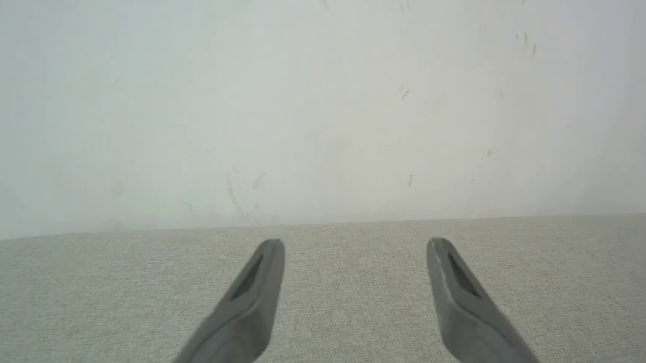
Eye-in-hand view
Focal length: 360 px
What's the camera's distance to the spot at (405, 141)?
Options: 0.312 metres | 0.519 metres | 0.187 metres | 0.112 metres
0.519 metres
At what distance from the camera does the scuffed white wall at (355, 74) appear?
Options: 1.984 metres | 0.471 metres | 4.073 metres | 0.966 metres
0.471 metres
Measure the straight-line distance from the spot at (472, 11) to the scuffed white wall at (355, 74).
Options: 0.351 metres | 0.728 metres | 0.169 metres
0.169 metres
The spot at (278, 345) is how far from the spot at (125, 348)?
Options: 0.049 metres | 0.094 metres | 0.026 metres
0.094 metres
